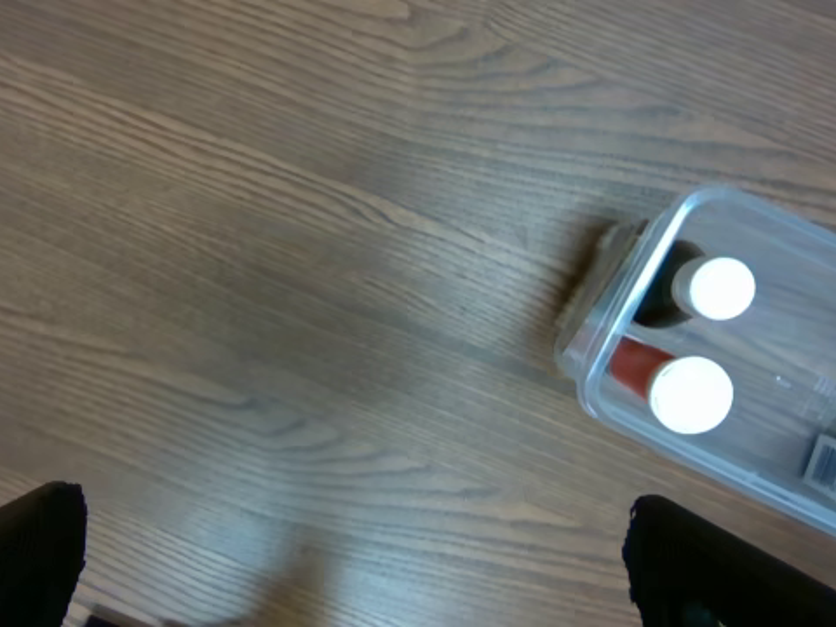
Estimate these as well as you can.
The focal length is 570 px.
With the gripper as reference, the container located at 810,350 sits to the right.
The forward distance from the fingertips along the gripper's pointing direction to the container located at 810,350 is ten inches.
